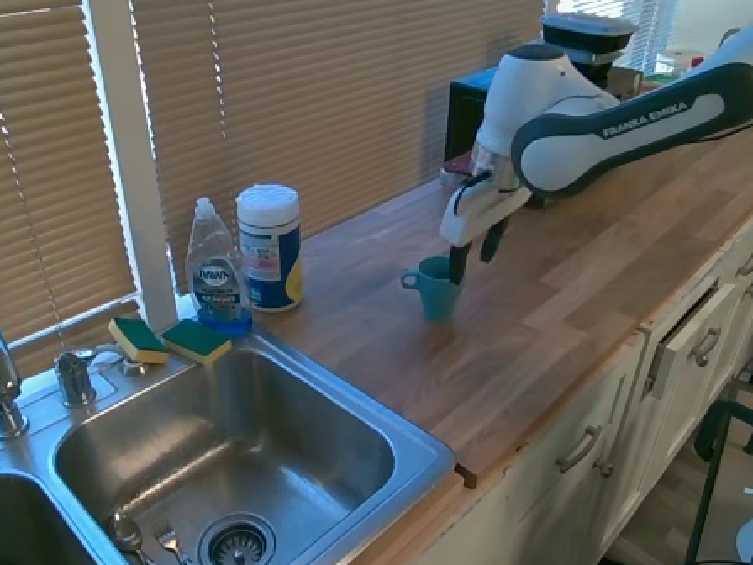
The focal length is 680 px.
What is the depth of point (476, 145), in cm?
90.6
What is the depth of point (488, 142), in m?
0.88
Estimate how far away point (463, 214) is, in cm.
88.8
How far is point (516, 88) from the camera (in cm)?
82.4
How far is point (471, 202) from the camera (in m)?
0.88
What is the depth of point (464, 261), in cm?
98.0
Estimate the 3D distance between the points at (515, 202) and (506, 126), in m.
0.16
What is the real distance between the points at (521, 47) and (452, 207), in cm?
21.3
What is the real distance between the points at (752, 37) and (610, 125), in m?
0.14
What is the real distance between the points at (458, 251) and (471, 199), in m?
0.11
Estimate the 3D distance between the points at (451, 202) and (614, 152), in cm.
22.9
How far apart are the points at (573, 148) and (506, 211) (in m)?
0.25
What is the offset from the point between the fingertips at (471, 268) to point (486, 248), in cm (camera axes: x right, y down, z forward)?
2.7, -3.1, 1.4
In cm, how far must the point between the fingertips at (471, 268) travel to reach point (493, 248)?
4.7
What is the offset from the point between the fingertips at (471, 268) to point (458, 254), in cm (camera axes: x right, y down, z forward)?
-3.4, -1.9, -6.9
